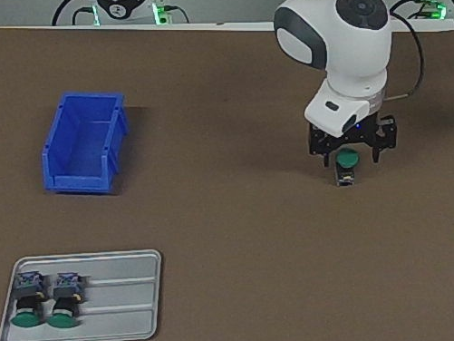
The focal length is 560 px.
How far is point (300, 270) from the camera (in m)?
0.919
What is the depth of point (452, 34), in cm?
124.1
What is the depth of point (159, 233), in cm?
95.0
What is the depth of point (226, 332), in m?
0.858
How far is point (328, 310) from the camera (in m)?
0.880
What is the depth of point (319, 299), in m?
0.891
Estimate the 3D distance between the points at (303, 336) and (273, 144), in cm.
36.2
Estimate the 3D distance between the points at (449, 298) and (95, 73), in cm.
81.5
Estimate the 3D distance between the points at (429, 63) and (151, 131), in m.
0.594
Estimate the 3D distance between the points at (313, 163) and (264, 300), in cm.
27.5
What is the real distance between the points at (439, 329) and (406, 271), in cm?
10.3
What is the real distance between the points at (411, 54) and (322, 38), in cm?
50.5
